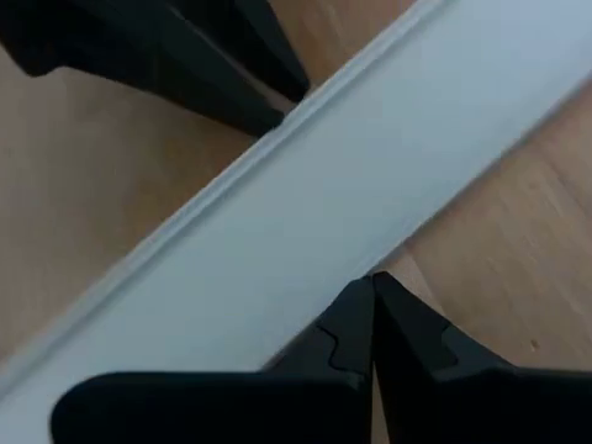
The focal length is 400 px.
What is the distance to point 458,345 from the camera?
0.07m

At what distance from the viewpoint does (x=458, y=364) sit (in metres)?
0.06

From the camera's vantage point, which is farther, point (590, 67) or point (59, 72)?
point (59, 72)

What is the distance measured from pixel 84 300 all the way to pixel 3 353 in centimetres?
3.8

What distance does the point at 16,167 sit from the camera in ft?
0.56

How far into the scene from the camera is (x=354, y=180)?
11.6 cm

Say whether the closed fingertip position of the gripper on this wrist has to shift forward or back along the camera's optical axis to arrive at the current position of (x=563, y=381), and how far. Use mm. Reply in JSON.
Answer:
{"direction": "back", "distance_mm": 75}

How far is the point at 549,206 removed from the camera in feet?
0.33

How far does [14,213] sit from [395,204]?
0.486 ft

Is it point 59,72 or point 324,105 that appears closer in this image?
point 324,105

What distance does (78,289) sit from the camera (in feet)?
0.47

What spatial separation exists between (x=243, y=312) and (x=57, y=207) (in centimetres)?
9.2

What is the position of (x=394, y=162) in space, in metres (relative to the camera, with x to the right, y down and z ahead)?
(0.029, -0.017, 0.114)

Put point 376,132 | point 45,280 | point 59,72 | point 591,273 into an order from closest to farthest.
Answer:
point 591,273 < point 376,132 < point 45,280 < point 59,72

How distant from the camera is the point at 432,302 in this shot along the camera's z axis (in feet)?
0.34

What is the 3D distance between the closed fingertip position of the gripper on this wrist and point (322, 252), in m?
0.02

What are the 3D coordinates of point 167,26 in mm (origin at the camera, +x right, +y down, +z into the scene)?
(-33, -50, 105)

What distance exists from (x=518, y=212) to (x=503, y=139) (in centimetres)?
2.1

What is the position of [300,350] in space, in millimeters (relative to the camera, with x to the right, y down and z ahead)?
(1, 21, 65)

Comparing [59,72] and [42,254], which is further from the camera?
[59,72]

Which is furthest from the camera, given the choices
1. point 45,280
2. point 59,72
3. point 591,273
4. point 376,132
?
point 59,72

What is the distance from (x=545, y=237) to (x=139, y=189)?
131mm

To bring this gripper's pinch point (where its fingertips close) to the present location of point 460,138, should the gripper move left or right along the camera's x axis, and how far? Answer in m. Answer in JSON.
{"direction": "right", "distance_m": 0.029}

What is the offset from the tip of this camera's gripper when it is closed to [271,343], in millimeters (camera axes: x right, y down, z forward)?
(-25, 15, 4)

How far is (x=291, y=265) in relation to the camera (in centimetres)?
11.6

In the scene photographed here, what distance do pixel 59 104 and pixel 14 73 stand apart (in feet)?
0.12

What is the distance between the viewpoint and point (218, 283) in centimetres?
12.1
